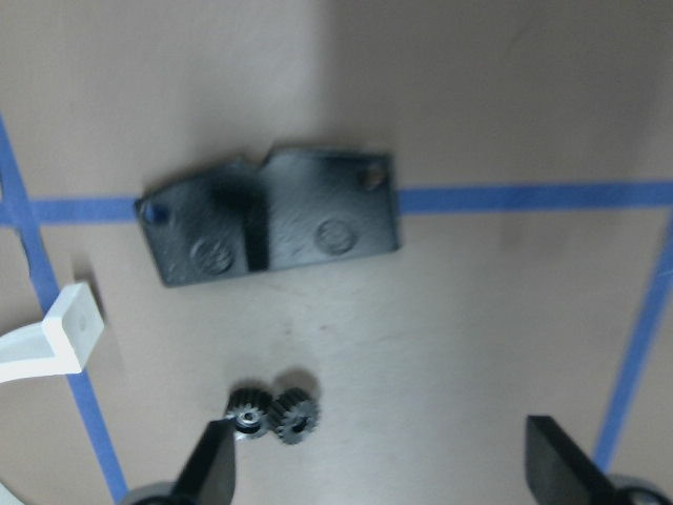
The lateral correction needed for the bearing gear near (292,415) is to the left.
The gripper's remaining advance to be level with the bearing gear near (292,415) is 4.5 centimeters.
